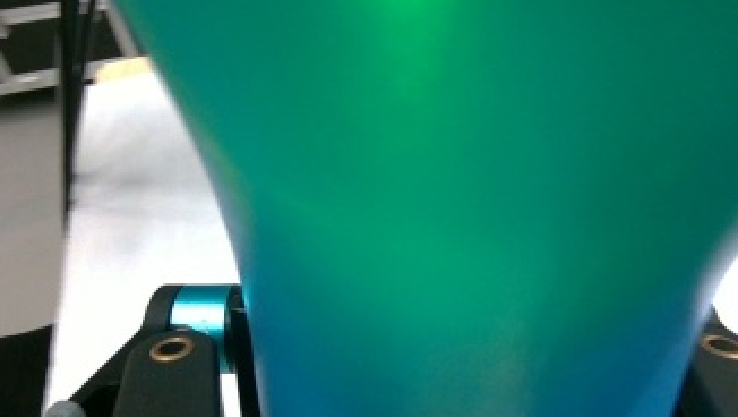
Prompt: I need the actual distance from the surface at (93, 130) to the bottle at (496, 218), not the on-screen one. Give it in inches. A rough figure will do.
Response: 16 in

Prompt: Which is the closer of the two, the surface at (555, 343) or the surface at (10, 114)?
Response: The surface at (555, 343)

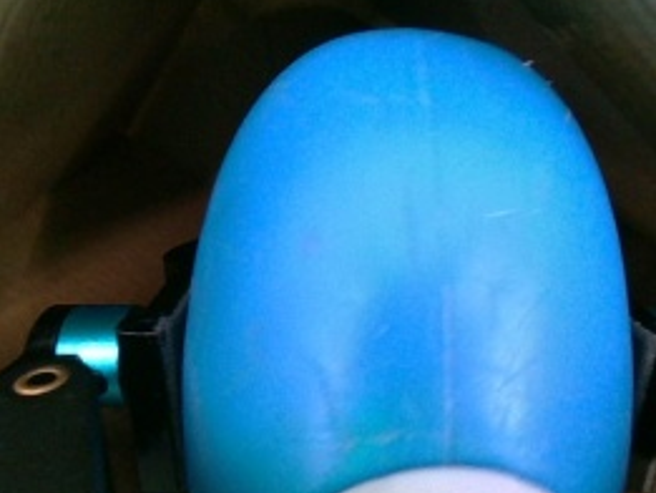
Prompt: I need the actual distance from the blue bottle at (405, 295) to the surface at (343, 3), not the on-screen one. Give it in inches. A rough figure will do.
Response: 6 in

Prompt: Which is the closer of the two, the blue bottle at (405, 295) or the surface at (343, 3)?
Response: The blue bottle at (405, 295)

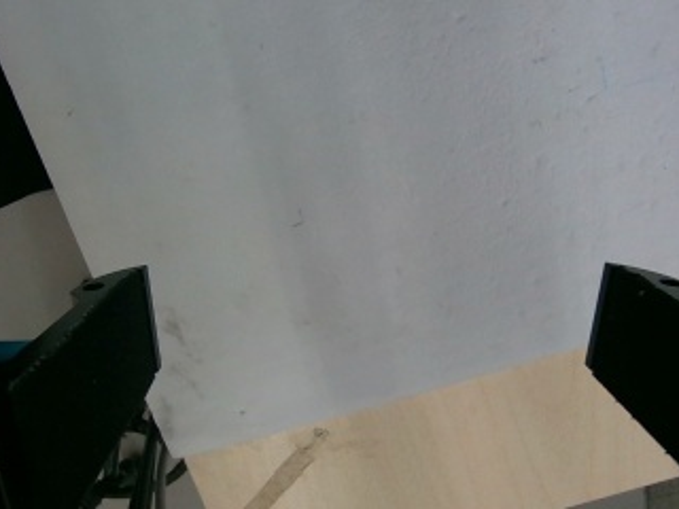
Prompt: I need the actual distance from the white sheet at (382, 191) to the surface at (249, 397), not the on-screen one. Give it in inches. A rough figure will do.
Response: 5 in

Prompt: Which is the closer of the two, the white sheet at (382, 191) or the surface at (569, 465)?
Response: The white sheet at (382, 191)

